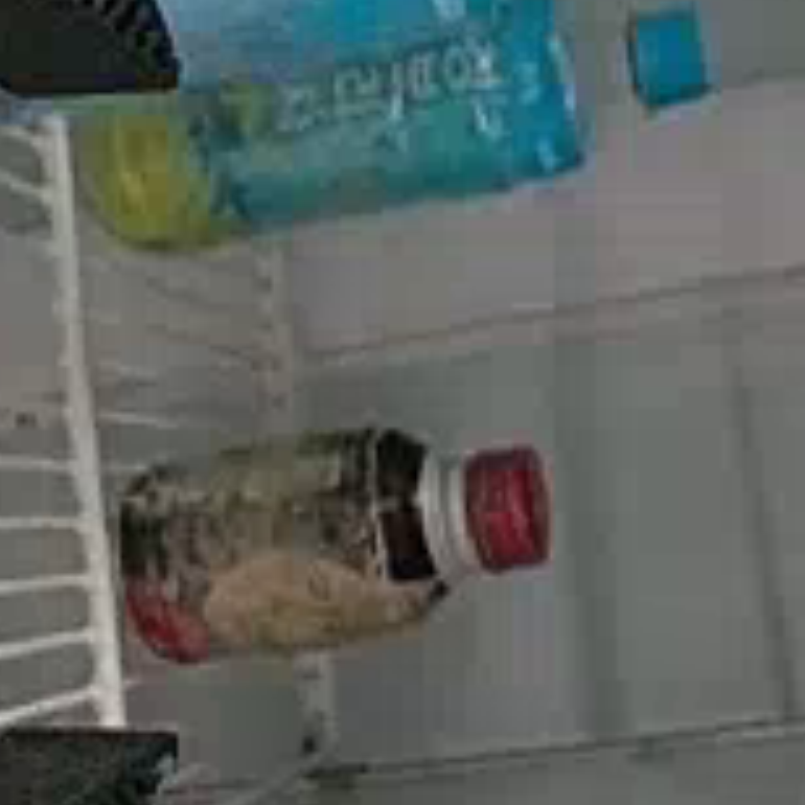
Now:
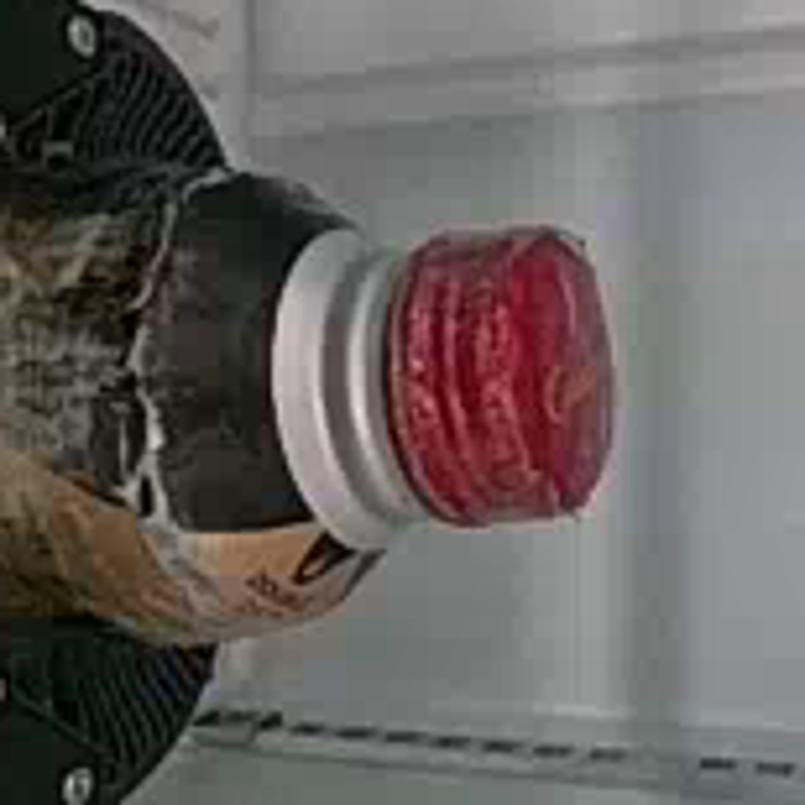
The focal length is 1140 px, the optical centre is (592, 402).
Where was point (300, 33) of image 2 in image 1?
[321, 320]
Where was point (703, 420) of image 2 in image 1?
[611, 534]
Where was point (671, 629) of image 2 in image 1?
[609, 671]
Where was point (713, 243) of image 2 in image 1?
[603, 424]
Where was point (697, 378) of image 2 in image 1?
[604, 509]
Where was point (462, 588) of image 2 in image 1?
[468, 667]
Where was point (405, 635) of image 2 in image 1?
[432, 706]
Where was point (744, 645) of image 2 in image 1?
[657, 673]
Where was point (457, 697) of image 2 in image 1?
[473, 742]
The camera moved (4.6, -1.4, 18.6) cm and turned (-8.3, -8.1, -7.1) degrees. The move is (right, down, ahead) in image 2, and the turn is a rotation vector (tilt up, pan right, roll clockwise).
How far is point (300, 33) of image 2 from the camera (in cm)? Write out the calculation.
Same point in image 1: (321, 320)
Lens distortion: small
Corrected for the turn = (321, 320) rotated by (8.3, 8.1, 7.1) degrees = (505, 132)
Parallax in x = 505 - 300 = 205 px
Pixels from centre = 505 - 592 = -87 px
Depth = (focal length * move right - pixels from centre * move ahead) / parallax = (1140 * 4.6 - (-87) * 18.6) / 205 = (5244 - (-1618.2)) / 205 = 6862.2 / 205 = 33.5 cm
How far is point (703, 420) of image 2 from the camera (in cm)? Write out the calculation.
Same point in image 1: (611, 534)
Lens distortion: small
Corrected for the turn = (611, 534) rotated by (8.3, 8.1, 7.1) degrees = (767, 380)
Parallax in x = 767 - 703 = 64 px
Pixels from centre = 767 - 592 = 175 px
Depth = (focal length * move right - pixels from centre * move ahead) / parallax = (1140 * 4.6 - 175 * 18.6) / 64 = (5244 - 3255) / 64 = 1989 / 64 = 31.1 cm
